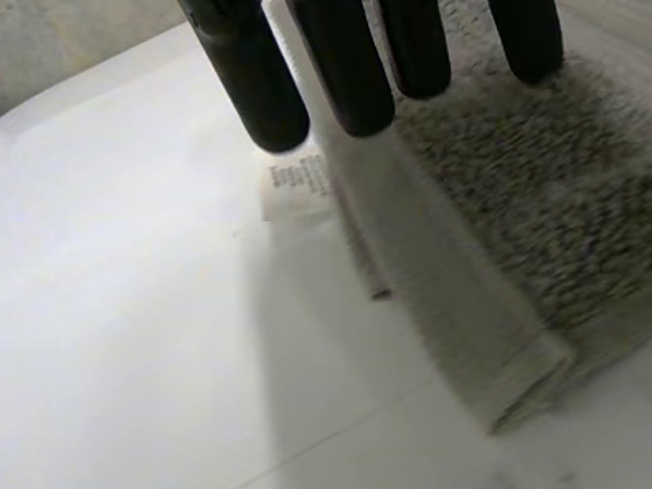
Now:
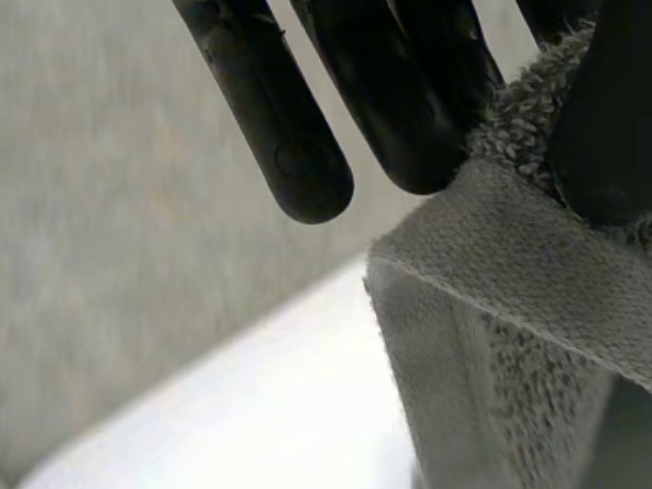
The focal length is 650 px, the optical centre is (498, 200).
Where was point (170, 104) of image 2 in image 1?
out of view
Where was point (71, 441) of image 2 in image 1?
[60, 80]
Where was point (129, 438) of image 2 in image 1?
[118, 69]
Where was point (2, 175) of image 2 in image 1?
out of view
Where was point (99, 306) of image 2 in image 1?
out of view
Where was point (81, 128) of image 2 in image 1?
out of view
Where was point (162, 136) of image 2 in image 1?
out of view
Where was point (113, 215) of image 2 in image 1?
out of view
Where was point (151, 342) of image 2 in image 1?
out of view
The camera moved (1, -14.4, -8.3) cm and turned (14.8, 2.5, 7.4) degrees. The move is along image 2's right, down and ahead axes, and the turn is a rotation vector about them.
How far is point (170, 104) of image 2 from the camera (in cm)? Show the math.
Match in image 1: out of view, so can't triangulate
Depth by eye ≈ 60.9 cm
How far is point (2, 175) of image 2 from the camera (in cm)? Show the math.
Match in image 1: out of view, so can't triangulate
Depth by eye ≈ 56.2 cm
